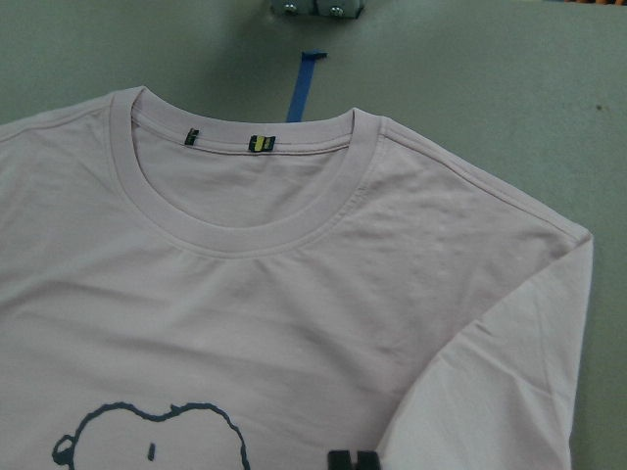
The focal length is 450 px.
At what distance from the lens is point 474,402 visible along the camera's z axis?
231 mm

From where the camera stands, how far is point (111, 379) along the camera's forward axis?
266mm

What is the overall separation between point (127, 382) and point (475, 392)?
19.5 cm

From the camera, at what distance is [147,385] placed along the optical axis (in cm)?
26.2

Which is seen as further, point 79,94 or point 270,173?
point 79,94

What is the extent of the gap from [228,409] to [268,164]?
0.496 feet

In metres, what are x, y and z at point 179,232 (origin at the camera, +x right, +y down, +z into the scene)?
(-0.086, -0.001, 0.290)

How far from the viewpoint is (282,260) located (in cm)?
27.5

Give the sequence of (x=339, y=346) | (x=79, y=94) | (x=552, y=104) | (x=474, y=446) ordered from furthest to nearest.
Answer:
(x=79, y=94), (x=552, y=104), (x=339, y=346), (x=474, y=446)

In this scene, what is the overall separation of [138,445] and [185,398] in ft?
0.117

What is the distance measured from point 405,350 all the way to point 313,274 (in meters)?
0.067

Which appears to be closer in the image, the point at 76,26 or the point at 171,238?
the point at 171,238

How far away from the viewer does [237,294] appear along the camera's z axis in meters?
0.272

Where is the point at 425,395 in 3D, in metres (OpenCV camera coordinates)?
(0.055, 0.080, 0.224)

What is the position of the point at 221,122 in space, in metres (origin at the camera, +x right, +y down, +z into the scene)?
(-0.063, -0.076, 0.309)

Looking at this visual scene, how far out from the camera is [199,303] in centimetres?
27.4

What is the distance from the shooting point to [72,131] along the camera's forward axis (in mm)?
324

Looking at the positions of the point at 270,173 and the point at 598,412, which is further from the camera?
the point at 270,173

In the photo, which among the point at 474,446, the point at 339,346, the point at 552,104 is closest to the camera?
the point at 474,446

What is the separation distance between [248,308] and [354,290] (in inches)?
2.50

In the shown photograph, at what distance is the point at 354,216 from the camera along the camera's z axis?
27.7cm

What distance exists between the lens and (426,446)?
20.9 cm

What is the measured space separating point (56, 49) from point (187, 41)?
0.108m
